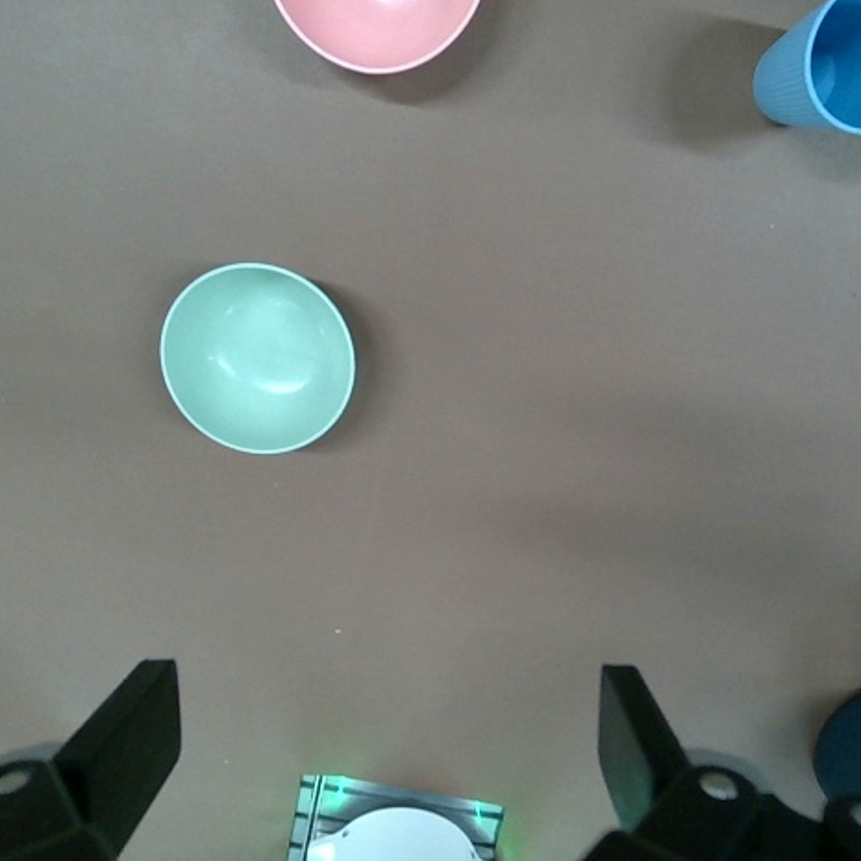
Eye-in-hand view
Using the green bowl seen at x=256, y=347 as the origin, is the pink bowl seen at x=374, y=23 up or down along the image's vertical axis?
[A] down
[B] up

B

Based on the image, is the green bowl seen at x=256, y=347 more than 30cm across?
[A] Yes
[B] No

B

